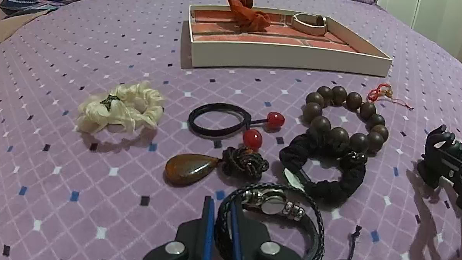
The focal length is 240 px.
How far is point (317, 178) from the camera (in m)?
0.17
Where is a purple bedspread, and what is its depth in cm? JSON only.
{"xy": [26, 195], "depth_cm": 13.8}
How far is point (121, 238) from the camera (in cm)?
13.1
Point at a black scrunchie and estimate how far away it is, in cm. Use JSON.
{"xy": [332, 172], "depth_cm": 17.2}
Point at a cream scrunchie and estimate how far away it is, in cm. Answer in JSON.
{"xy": [121, 112], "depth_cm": 16.4}
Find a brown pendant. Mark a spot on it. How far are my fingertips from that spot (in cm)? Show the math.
Where the fingertips would meet: at (220, 201), depth ≈ 13.1 cm
Brown pendant: at (187, 170), depth ≈ 16.4 cm
Forward = object depth - fingertip depth = 16.4 - 13.1 = 3.3 cm
Right of the fingertips ≈ -2.3 cm
Down from the fingertips ≈ -1.3 cm
Straight-line distance = sqrt(forward^2 + right^2 + down^2) = sqrt(3.3^2 + (-2.3)^2 + (-1.3)^2) = 4.2 cm
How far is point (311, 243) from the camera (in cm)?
12.9
